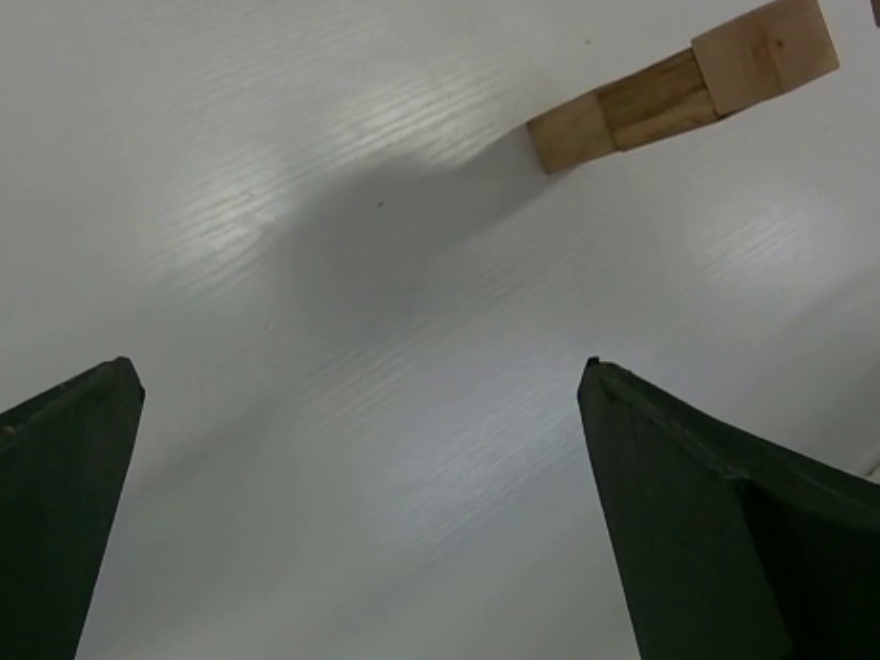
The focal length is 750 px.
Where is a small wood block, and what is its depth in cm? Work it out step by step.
Pixel: (771, 50)
Edge pixels: (749, 13), (782, 93)
Size in pixels = √((782 - 749)² + (93 - 13)²) = 87 px
True size ≈ 2.8 cm
Depth = focal length · true size / size in pixels = 750 · 2.8 / 87 = 24.1 cm
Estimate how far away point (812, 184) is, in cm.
44.8
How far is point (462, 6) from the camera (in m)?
0.371
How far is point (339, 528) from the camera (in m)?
0.340
